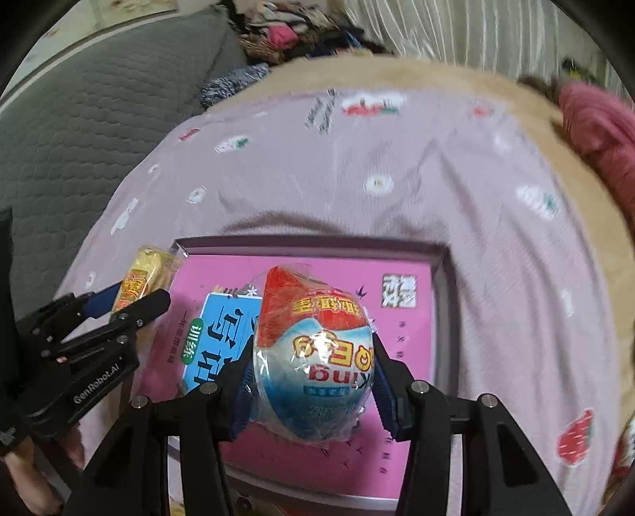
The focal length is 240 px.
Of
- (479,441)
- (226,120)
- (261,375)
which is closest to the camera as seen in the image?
(479,441)

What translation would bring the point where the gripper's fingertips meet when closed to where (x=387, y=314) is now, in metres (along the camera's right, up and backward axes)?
(0.060, 0.005, -0.070)

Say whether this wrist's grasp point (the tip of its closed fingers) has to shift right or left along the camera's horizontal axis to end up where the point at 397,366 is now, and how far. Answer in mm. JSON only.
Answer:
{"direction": "right", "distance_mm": 30}

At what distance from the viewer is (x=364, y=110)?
39.1 cm

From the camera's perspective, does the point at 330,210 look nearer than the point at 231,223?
Yes

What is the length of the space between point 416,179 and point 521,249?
0.15 meters

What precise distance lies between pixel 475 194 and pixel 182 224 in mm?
397

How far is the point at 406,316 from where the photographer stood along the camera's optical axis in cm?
19.5

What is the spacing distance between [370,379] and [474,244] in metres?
0.20

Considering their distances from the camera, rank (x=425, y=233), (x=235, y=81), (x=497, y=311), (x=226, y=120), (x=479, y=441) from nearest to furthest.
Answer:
(x=479, y=441) < (x=497, y=311) < (x=425, y=233) < (x=226, y=120) < (x=235, y=81)

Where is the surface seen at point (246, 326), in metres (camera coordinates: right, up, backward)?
(-0.065, -0.047, -0.221)

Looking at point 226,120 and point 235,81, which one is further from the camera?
point 235,81

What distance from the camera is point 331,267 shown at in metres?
0.23

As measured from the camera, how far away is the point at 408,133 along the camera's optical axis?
321 millimetres

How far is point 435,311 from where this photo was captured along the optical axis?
187 mm

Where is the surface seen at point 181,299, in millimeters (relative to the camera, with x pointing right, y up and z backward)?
(-157, -26, -254)

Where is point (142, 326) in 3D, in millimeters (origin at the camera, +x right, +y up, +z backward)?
(-115, -32, -130)

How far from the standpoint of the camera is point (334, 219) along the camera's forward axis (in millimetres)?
253

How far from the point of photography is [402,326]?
192mm

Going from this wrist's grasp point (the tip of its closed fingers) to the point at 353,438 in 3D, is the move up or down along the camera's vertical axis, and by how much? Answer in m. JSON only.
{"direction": "down", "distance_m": 0.087}

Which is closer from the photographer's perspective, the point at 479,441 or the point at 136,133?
the point at 479,441

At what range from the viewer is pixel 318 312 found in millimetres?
87

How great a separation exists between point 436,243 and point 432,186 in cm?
10.2

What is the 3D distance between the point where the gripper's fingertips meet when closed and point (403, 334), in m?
0.09

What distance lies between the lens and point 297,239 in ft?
0.78

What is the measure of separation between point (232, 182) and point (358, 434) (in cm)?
35.1

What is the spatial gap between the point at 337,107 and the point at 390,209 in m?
0.33
